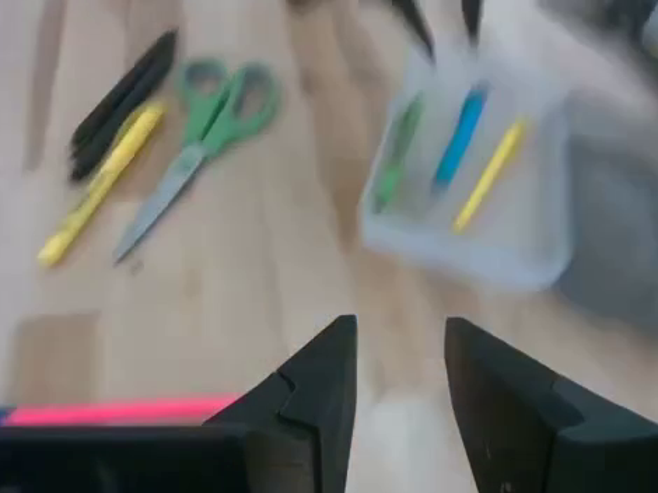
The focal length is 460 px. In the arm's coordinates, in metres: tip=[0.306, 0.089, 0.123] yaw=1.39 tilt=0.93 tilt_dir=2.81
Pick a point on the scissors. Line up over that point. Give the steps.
Scissors: pixel (196, 133)
Where the gripper would land: (325, 438)
Gap right in the picture ≈ -0.098 m
Gap up in the picture ≈ 0.193 m
Picture right, in the arm's axes = (cos(yaw), sin(yaw)) = (cos(1.39), sin(1.39)) = (0.180, 0.984)
Picture up, in the arm's axes = (-sin(yaw), cos(yaw)) = (-0.984, 0.180)
Move = gap right * picture right + gap up * picture up = -0.098 * (0.180, 0.984) + 0.193 * (-0.984, 0.180) = (-0.208, -0.062) m
New position = tip + move = (0.306, 0.089) + (-0.208, -0.062) = (0.098, 0.027) m
Distance to move = sqrt((-0.208)^2 + (-0.062)^2) = 0.217 m
Lined up before moving (within 0.02 m)? 0.217 >= 0.02, so no
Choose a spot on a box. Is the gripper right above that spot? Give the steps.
Box: pixel (472, 182)
Where the gripper would land: (325, 438)
Gap right in the picture ≈ 0.105 m
Gap up in the picture ≈ 0.188 m
Picture right, in the arm's axes = (cos(yaw), sin(yaw)) = (cos(1.39), sin(1.39)) = (0.180, 0.984)
Picture up, in the arm's axes = (-sin(yaw), cos(yaw)) = (-0.984, 0.180)
Move = gap right * picture right + gap up * picture up = 0.105 * (0.180, 0.984) + 0.188 * (-0.984, 0.180) = (-0.166, 0.137) m
New position = tip + move = (0.306, 0.089) + (-0.166, 0.137) = (0.140, 0.226) m
Distance to move = sqrt((-0.166)^2 + 0.137^2) = 0.215 m
Lined up (within 0.02 m)? 0.215 >= 0.02, so no
